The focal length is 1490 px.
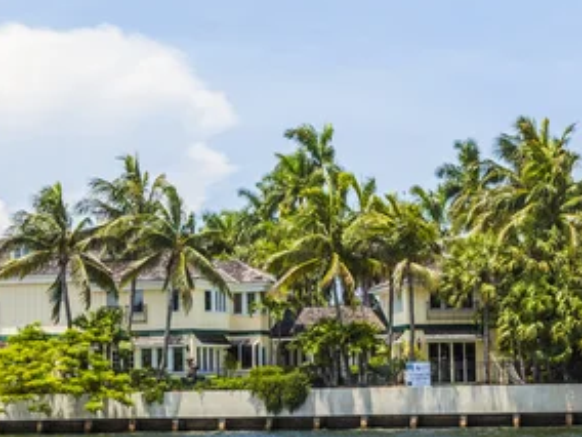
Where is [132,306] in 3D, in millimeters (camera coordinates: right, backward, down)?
(-7919, -74346, 4395)

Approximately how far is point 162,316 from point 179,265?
7.89 m

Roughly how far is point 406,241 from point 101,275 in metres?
15.2

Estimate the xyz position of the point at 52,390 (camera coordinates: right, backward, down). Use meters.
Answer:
(-10.76, -67.29, 7.76)

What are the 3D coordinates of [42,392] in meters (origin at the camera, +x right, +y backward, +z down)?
(-11.24, -67.42, 7.87)

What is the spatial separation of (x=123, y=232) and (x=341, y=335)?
11882mm

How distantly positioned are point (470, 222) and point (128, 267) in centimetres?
1825

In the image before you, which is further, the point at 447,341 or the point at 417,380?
the point at 447,341

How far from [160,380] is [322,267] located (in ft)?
31.4

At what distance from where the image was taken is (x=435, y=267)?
74.6 m

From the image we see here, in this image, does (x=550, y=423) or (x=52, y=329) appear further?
(x=52, y=329)

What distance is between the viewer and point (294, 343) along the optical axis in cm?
7331

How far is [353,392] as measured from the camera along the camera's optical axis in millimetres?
67353

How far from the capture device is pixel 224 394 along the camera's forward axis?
221ft

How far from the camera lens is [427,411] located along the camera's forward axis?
66.8 m

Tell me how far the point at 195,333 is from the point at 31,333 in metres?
13.7

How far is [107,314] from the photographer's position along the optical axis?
228ft

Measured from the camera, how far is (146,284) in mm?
79586

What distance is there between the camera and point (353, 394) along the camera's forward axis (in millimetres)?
67354

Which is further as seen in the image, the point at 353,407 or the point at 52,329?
the point at 52,329

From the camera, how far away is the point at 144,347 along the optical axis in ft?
258
